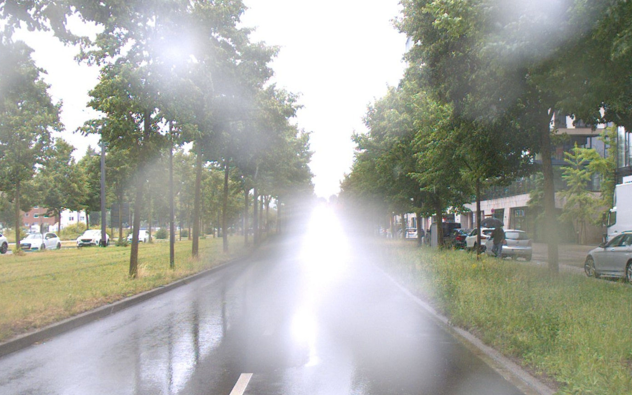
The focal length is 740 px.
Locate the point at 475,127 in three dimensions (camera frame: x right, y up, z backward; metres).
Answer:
(4.91, 2.06, -22.52)

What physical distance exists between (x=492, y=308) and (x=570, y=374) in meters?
5.47

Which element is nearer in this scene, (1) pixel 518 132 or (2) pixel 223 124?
(1) pixel 518 132

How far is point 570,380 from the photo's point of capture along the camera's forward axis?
270 inches

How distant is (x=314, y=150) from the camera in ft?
201

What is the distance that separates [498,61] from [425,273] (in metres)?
10.7

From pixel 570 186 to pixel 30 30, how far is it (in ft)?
177

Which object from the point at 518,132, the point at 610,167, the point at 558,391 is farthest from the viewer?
the point at 610,167

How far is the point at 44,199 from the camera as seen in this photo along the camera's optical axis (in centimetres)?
7133

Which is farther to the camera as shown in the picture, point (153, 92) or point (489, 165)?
point (489, 165)

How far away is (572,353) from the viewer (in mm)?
7853

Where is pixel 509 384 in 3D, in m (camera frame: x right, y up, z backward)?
(2.29, -2.11, -8.51)

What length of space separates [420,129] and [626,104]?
12628 mm

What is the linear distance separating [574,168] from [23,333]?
182ft

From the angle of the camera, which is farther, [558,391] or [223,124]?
[223,124]

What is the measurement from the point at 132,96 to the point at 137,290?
5.06 m

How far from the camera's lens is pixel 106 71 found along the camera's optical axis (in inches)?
892

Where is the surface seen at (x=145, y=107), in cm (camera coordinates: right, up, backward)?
(-439, 220, -1951)

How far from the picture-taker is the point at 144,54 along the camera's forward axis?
2236 centimetres

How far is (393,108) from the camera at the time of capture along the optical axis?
41.3 metres

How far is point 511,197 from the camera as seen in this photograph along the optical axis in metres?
76.1

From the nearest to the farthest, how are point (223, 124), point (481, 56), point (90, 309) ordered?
point (481, 56) → point (90, 309) → point (223, 124)

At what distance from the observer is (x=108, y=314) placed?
1368cm
